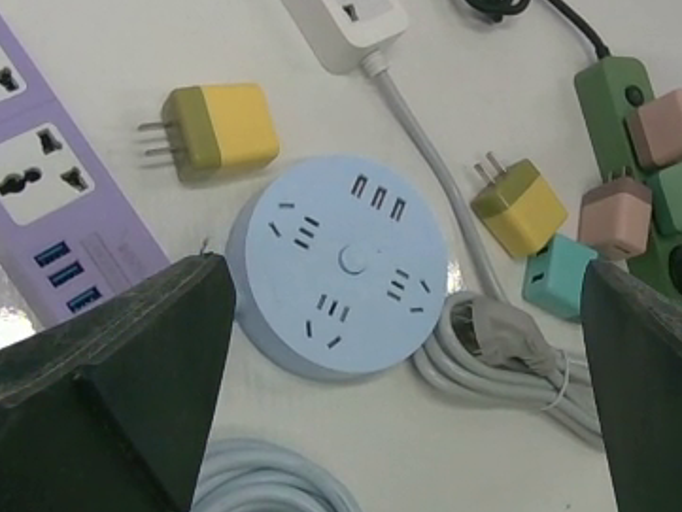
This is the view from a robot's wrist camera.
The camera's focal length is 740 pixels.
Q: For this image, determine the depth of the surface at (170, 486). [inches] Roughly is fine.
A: 5
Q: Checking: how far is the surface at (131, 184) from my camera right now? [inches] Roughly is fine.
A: 14
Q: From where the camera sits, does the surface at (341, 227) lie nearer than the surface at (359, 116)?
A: yes
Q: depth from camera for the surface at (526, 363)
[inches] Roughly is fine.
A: 15
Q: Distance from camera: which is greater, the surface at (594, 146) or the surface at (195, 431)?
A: surface at (594, 146)
